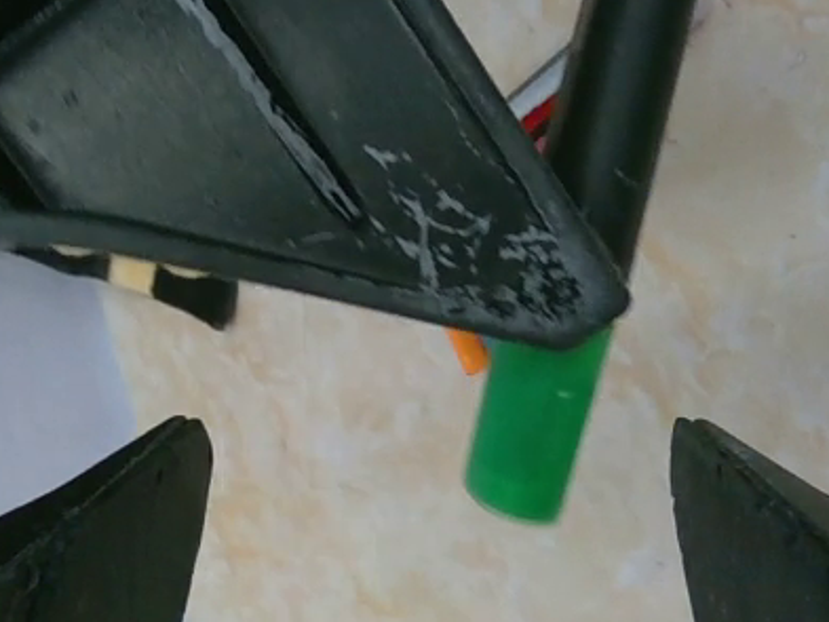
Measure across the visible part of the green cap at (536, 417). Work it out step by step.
True size ~ 1.5 cm
Endpoints: (482, 403), (582, 429)
Size in the image = sqrt((582 - 482)**2 + (429 - 403)**2) = 103 px
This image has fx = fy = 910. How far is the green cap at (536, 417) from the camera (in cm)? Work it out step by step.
Distance = focal length * true size / size in the image = 910 * 1.5 / 103 = 13.3 cm
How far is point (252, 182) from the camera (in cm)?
11.6
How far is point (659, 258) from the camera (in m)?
0.336
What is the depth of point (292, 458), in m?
0.523
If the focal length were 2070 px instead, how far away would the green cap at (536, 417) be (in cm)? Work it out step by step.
Distance = focal length * true size / size in the image = 2070 * 1.5 / 103 = 30.1 cm
